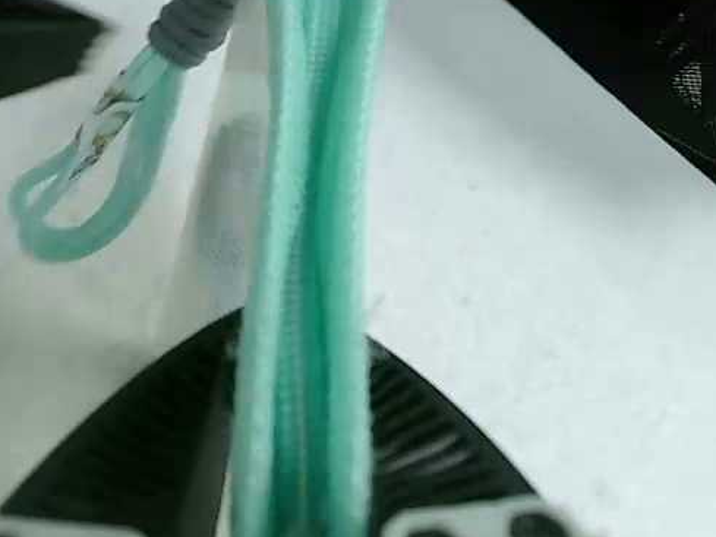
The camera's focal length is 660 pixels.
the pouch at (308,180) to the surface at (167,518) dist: 61 mm
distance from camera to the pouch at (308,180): 119 mm
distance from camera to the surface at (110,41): 388 mm
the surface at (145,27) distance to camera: 405 mm
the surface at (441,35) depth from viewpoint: 491 mm
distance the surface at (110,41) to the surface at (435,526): 385 mm
